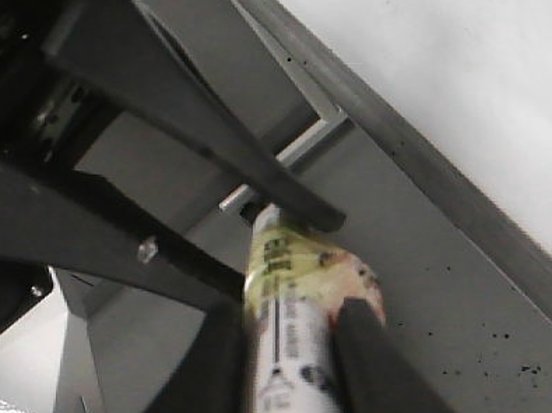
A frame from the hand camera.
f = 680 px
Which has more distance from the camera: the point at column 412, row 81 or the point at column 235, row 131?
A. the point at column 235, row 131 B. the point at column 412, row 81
B. the point at column 412, row 81
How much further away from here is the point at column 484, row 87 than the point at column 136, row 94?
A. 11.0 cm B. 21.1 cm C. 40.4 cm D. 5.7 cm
A. 11.0 cm
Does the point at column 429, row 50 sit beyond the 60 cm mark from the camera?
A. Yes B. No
B. No
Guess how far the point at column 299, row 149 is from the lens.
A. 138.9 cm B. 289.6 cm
A. 138.9 cm
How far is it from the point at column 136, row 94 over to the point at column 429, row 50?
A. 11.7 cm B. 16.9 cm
B. 16.9 cm
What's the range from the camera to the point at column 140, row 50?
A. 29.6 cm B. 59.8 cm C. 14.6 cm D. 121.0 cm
C. 14.6 cm
